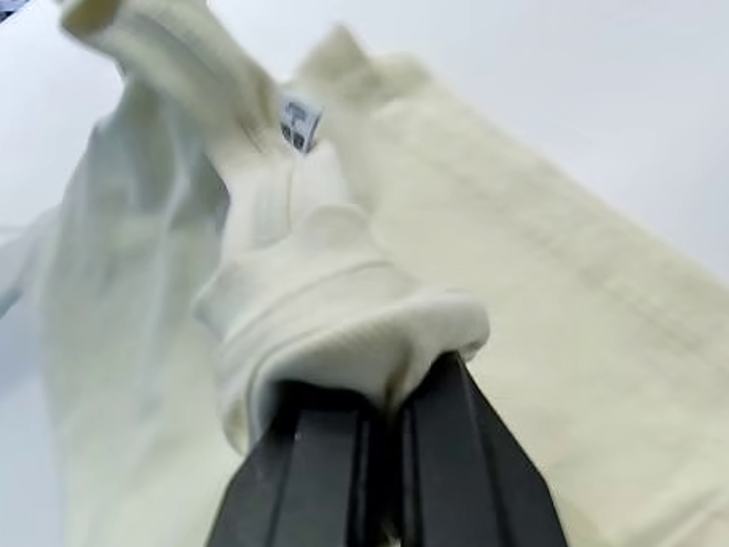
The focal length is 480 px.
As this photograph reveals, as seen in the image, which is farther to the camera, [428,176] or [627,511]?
[428,176]

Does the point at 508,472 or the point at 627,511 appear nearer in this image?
the point at 508,472

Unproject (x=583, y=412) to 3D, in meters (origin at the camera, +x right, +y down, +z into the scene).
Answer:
(0.063, 0.040, 0.133)

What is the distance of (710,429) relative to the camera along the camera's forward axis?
12.0 centimetres

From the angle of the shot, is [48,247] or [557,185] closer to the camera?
[557,185]

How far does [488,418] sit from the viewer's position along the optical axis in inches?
2.44

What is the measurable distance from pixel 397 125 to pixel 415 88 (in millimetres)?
24

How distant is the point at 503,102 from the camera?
0.719ft

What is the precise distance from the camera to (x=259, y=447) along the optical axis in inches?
2.41

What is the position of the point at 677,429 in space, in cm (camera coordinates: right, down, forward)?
(8.4, 4.2, 12.3)

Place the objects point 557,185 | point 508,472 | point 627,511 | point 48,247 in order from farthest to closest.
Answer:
point 48,247
point 557,185
point 627,511
point 508,472

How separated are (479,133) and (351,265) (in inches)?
5.88

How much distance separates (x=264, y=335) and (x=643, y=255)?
135mm

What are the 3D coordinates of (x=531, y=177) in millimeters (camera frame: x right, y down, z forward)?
(64, -36, 184)

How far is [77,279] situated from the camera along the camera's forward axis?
0.827 ft

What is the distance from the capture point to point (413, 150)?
21.5cm

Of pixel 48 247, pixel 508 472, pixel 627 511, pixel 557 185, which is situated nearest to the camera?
pixel 508 472

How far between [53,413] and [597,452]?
0.741ft

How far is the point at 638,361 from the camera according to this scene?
0.14 meters

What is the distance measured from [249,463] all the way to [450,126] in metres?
0.19

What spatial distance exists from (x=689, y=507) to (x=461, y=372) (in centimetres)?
9.1

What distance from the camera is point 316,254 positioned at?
0.08 metres

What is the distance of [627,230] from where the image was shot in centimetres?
16.0
